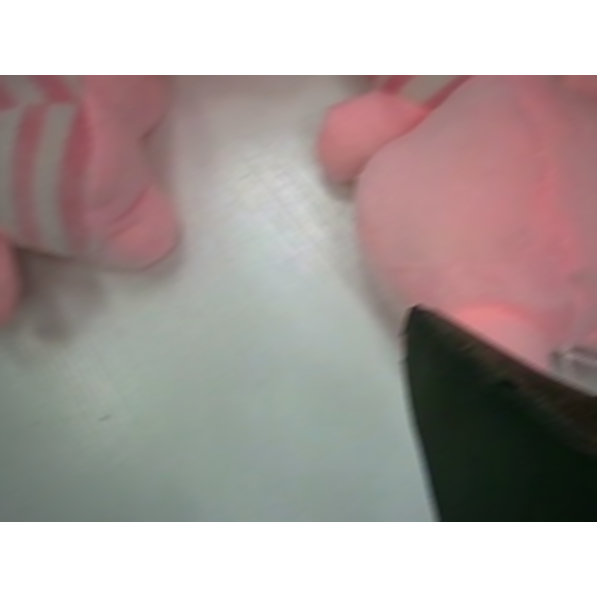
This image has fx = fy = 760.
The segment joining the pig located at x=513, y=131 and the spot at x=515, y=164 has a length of 1.1 cm.
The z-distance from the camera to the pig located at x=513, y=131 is 24.9 cm.
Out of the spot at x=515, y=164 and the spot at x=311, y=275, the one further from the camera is the spot at x=311, y=275.
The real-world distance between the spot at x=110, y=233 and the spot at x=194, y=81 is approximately 9.5 cm.
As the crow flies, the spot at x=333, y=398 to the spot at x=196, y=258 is 8.4 cm.
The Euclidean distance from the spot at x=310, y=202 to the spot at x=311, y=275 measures 3.2 cm.
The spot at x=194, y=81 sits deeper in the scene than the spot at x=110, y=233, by 5.2 cm.
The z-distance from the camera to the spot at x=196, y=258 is 33.4 cm.
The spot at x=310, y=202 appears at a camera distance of 33.3 cm.
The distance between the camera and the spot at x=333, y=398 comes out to 32.2 cm.
